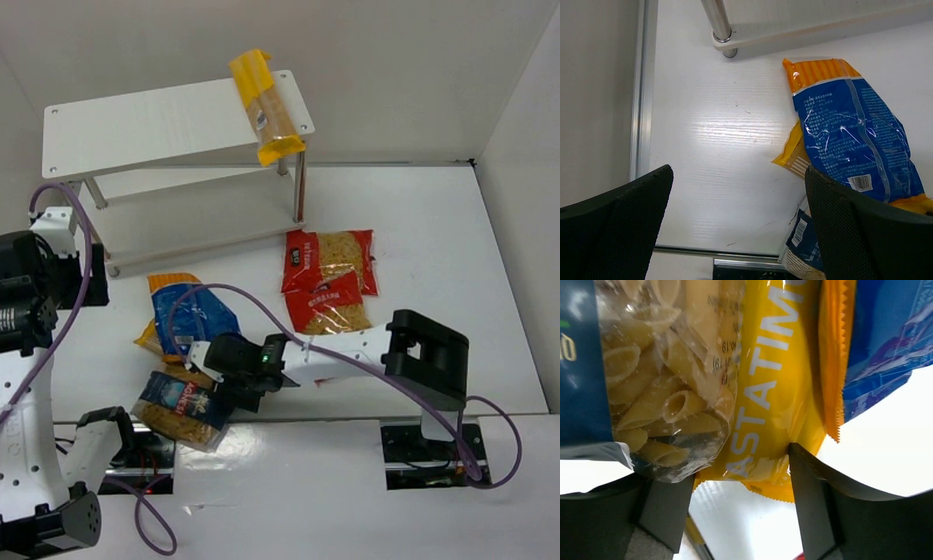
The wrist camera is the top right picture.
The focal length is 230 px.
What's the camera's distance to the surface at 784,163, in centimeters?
Looks like 38.0 cm.

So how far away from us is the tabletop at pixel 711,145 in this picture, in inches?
It's about 16.2 in away.

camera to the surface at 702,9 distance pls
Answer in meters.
It's roughly 0.418 m from the lens.

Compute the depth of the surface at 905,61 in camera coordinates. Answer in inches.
The surface at 905,61 sits about 15.2 in away.

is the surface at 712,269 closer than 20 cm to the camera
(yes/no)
No

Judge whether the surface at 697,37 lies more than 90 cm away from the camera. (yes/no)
No

